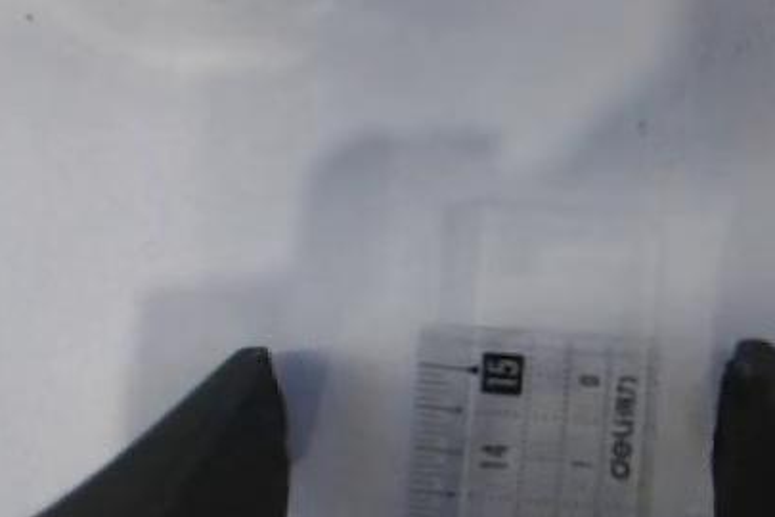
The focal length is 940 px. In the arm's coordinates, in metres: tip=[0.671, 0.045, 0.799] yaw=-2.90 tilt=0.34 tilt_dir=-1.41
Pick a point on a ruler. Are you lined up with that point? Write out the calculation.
Ruler: pixel (531, 479)
Spot straight below the gripper: (494, 358)
Gap right in the picture ≈ 0.004 m
Gap up in the picture ≈ -0.016 m
Picture right, in the arm's axes = (cos(yaw), sin(yaw)) = (cos(-2.90), sin(-2.90)) = (-0.971, -0.239)
Picture up, in the arm's axes = (-sin(yaw), cos(yaw)) = (0.239, -0.971)
Move = gap right × picture right + gap up × picture up = 0.004 × (-0.971, -0.239) + (-0.016) × (0.239, -0.971) = (-0.008, 0.015) m
New position = tip + move = (0.671, 0.045) + (-0.008, 0.015) = (0.663, 0.060) m
Distance to move = √((-0.008)² + 0.015²) = 0.017 m
Lined up (within 0.02 m)? 0.017 < 0.02, so yes
